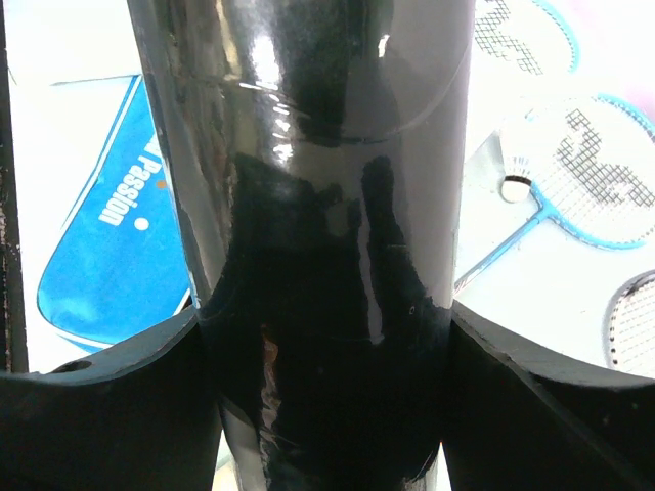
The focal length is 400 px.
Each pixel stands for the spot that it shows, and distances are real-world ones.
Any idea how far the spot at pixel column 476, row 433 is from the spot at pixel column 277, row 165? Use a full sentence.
The Euclidean distance from the spot at pixel column 476, row 433 to the spot at pixel column 277, row 165 measures 3.0 inches.
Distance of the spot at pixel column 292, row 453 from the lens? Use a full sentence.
The range from the camera to the spot at pixel column 292, row 453 is 3.4 inches.
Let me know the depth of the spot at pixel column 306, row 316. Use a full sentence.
The distance from the camera to the spot at pixel column 306, row 316 is 2.9 inches.
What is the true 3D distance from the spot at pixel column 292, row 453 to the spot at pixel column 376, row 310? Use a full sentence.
The segment joining the spot at pixel column 292, row 453 and the spot at pixel column 376, row 310 has a length of 1.5 inches.
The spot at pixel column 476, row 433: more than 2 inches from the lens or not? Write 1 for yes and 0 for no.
1
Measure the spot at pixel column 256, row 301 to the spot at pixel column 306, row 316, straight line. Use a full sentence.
A string stretched from the spot at pixel column 256, row 301 to the spot at pixel column 306, row 316 would measure 0.4 inches.
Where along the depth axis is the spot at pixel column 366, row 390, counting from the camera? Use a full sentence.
The spot at pixel column 366, row 390 has a depth from the camera of 3.2 inches.
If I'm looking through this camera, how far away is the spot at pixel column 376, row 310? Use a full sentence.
The spot at pixel column 376, row 310 sits 3.0 inches from the camera.
